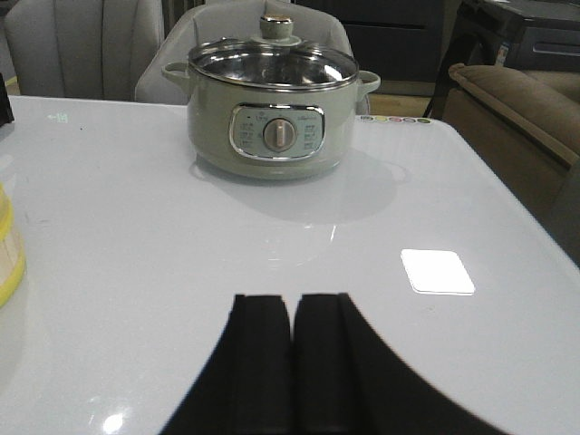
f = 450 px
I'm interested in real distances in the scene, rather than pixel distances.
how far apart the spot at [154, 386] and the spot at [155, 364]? My estimate is 2.0 centimeters.
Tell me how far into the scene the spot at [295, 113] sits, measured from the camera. 54.6 centimeters.
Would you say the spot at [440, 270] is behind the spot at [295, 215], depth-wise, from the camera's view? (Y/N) N
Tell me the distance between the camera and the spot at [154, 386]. It's roughly 34.3 centimeters from the lens.
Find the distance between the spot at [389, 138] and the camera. 79.1 centimeters, roughly.
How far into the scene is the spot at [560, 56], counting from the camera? 166.7 centimeters from the camera.
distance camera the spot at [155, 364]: Around 36.0 centimeters.
